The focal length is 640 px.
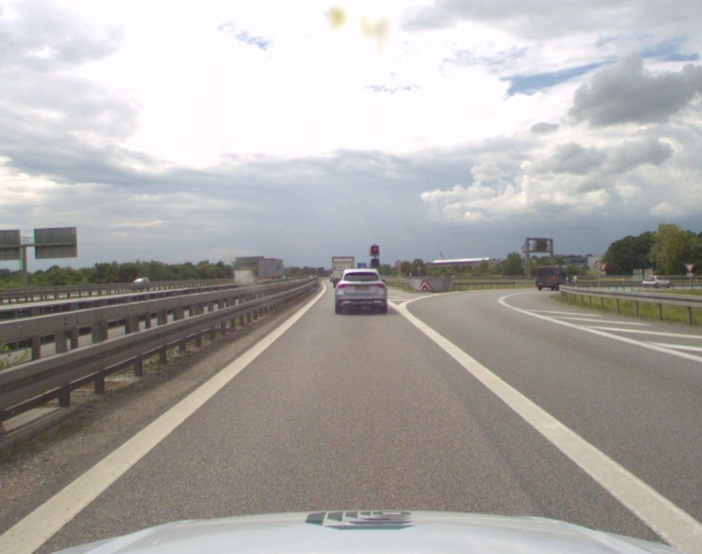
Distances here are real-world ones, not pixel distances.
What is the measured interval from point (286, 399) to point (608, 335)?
9.17 m

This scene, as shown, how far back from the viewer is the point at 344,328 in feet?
56.7

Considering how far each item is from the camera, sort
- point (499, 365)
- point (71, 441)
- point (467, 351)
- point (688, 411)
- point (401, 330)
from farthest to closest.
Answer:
point (401, 330), point (467, 351), point (499, 365), point (688, 411), point (71, 441)

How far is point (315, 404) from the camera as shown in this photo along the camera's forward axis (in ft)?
24.2

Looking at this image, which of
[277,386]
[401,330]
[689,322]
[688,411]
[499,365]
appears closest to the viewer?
[688,411]

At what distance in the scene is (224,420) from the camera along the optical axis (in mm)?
6630

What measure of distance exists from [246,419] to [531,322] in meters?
12.9

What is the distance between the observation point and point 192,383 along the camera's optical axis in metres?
9.21

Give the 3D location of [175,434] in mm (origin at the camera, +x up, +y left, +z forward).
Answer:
(-1543, 1733, 6425)

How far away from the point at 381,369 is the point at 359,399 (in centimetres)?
219

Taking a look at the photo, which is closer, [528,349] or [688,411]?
[688,411]

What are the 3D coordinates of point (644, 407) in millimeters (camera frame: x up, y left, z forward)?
(-1382, -3157, 6921)

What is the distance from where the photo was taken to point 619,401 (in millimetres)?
7229

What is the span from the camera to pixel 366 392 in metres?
8.02

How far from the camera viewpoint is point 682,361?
10.3 metres

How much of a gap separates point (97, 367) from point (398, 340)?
7383 mm

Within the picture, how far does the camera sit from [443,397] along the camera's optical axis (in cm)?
760

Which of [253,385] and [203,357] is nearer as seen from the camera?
[253,385]

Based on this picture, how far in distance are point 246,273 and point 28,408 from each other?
72.6 m

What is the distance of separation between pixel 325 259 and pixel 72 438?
191 feet

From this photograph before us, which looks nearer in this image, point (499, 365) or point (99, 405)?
point (99, 405)

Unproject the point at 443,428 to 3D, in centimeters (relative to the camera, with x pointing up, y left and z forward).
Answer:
(-143, -89, 614)

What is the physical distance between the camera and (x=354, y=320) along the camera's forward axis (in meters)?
19.8
